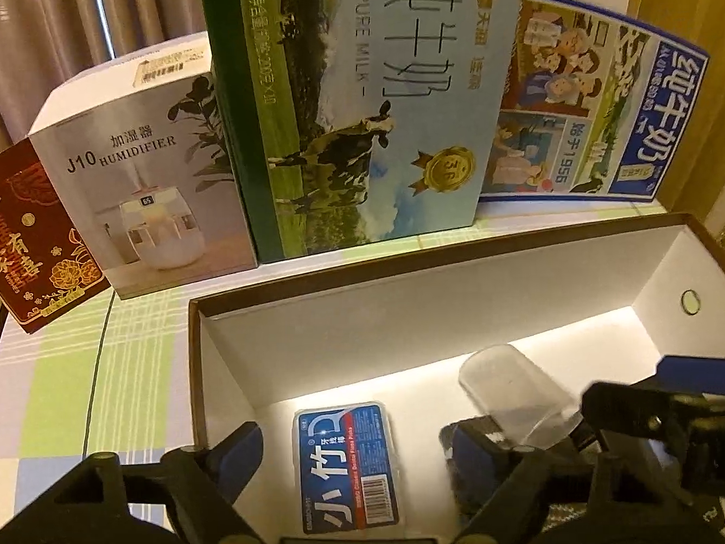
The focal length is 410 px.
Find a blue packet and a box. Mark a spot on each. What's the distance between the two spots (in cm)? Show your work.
Blue packet: pixel (343, 450), depth ~ 21.2 cm
Box: pixel (129, 141), depth ~ 20.9 cm
Difference across the image ~ 23.2 cm
Depth difference = 21.2 - 20.9 = 0.3 cm
Distance = sqrt(difference across the image**2 + depth difference**2) = sqrt(23.2**2 + 0.3**2) = 23.2 cm
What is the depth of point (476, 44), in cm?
21.2
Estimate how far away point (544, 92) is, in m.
0.286
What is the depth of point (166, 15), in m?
0.735
